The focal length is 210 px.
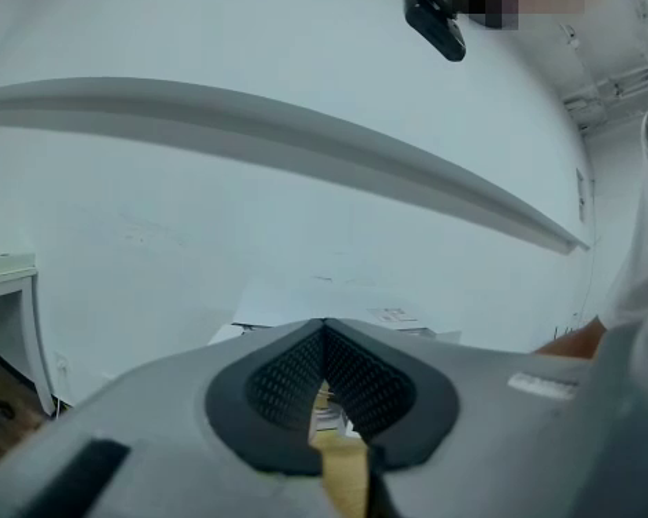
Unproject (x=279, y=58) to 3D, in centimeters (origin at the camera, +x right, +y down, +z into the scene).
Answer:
(-13.8, -62.2, 45.8)

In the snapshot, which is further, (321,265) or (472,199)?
(472,199)

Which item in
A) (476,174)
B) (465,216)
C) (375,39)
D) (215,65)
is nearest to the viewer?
(215,65)

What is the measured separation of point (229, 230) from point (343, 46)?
78.0cm

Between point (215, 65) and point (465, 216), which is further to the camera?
point (465, 216)

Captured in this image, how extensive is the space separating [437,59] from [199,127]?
1.065 metres

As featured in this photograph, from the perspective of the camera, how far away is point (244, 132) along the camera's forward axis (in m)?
0.612

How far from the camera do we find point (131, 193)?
1.759ft

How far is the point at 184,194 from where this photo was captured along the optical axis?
592 mm

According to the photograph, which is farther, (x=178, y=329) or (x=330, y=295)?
(x=178, y=329)

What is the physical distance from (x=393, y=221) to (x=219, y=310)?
0.734m

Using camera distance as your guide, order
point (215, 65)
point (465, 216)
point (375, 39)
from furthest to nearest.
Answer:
point (465, 216) → point (375, 39) → point (215, 65)

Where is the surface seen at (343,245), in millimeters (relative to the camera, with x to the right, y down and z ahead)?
(74, -47, 764)

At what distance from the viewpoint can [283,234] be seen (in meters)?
0.700

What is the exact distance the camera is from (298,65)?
47.9cm

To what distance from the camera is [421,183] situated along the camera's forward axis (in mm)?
827

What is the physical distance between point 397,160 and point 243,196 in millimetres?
621

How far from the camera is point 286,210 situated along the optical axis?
69.0 cm

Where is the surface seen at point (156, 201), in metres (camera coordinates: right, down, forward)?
(-0.571, -0.175, 0.568)

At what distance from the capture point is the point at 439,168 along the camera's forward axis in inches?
29.77

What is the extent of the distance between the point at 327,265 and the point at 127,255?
0.722 meters

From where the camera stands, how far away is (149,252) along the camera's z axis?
58.6 centimetres

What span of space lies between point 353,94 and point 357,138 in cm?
15.4
